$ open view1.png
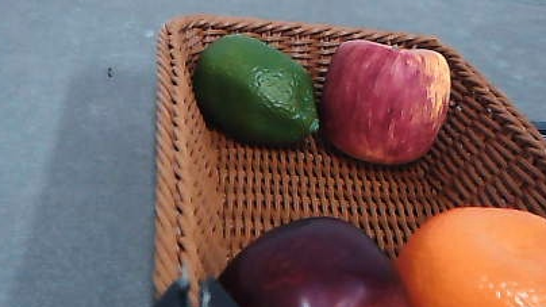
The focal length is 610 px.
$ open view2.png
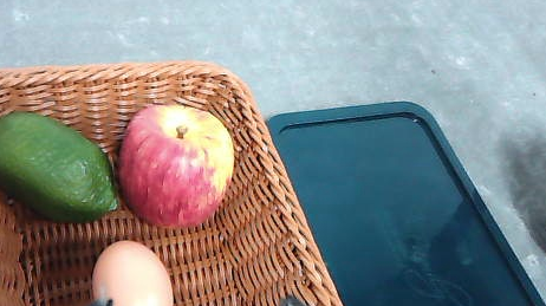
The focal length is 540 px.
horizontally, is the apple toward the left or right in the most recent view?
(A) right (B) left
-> B
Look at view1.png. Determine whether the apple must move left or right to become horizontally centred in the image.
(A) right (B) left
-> B
